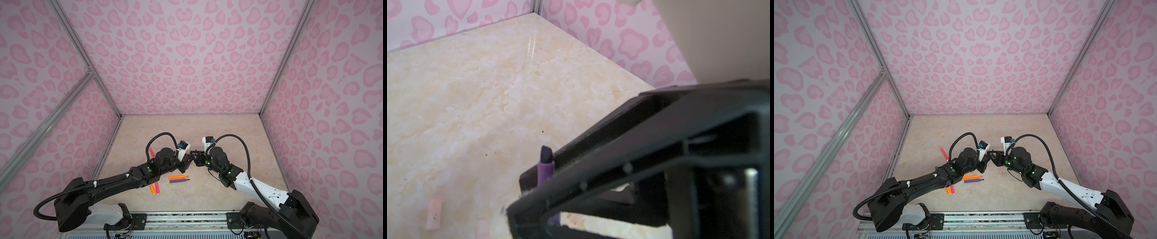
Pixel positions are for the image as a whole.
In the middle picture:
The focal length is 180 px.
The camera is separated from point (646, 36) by 23.4 inches.
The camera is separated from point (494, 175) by 10.5 inches.
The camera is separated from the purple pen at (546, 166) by 3.2 inches.
